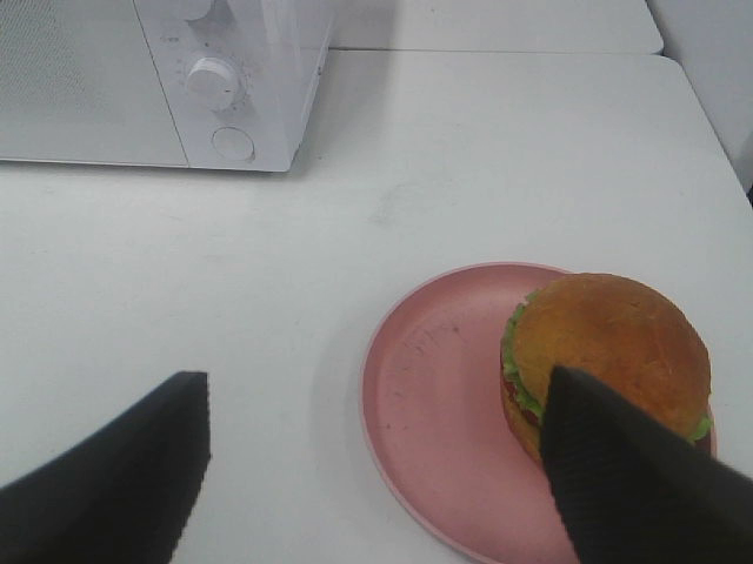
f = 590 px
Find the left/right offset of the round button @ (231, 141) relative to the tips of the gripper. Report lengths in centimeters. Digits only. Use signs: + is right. -11.6
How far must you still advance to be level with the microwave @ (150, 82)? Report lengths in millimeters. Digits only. 394
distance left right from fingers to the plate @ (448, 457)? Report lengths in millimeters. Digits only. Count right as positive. +49
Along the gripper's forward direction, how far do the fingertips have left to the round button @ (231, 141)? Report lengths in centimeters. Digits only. 41.2
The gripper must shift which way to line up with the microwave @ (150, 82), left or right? left
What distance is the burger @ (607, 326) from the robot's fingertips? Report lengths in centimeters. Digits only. 21.8
